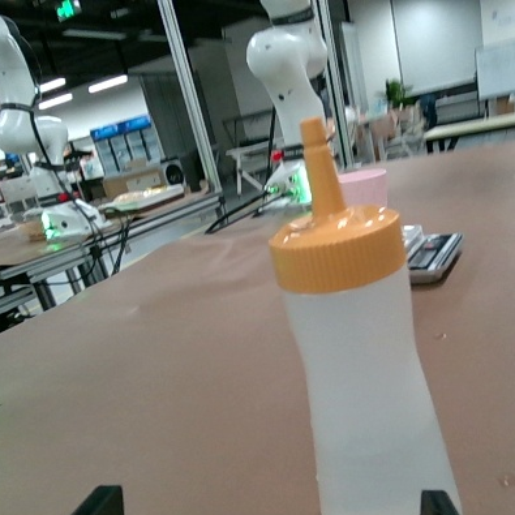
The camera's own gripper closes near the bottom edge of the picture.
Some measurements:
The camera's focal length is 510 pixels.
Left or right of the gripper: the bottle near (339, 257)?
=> right
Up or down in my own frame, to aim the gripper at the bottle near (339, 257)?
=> up
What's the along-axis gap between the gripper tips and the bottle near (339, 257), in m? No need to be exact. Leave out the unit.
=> 0.02
